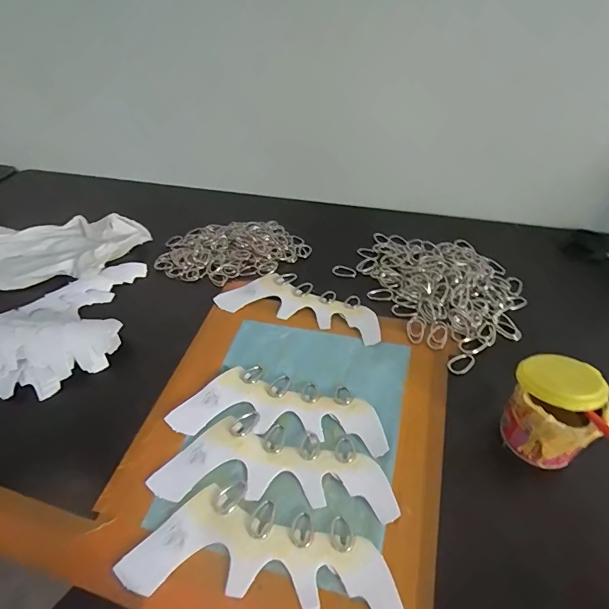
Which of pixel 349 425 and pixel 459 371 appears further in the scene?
pixel 459 371

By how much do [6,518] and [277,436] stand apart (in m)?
0.247

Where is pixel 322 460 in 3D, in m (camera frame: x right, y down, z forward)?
(0.017, 0.146, 0.375)

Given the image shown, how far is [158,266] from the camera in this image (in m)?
0.586

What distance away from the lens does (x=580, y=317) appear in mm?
557

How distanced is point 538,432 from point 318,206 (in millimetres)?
466

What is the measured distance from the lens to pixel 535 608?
0.314 meters

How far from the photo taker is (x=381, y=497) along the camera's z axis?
344mm

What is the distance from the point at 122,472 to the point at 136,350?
17.3 centimetres

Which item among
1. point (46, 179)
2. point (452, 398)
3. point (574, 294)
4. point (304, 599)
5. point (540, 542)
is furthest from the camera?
point (46, 179)

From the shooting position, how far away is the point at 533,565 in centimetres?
32.9

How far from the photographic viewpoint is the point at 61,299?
54.5cm

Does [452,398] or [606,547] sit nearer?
[606,547]

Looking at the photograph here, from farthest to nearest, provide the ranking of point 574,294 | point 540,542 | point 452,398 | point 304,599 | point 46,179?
point 46,179, point 574,294, point 452,398, point 540,542, point 304,599

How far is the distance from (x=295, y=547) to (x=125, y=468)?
176 millimetres

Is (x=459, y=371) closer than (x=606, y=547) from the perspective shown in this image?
No

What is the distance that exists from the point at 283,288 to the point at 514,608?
15.70 inches

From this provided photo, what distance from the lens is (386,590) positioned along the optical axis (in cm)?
30.3

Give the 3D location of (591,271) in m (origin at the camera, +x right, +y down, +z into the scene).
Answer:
(0.397, -0.046, 0.554)

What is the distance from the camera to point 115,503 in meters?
0.364

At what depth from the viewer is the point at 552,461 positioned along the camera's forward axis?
1.157ft

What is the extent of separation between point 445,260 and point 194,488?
40.9cm

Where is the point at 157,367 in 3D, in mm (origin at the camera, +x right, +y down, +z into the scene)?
(-196, 84, 533)
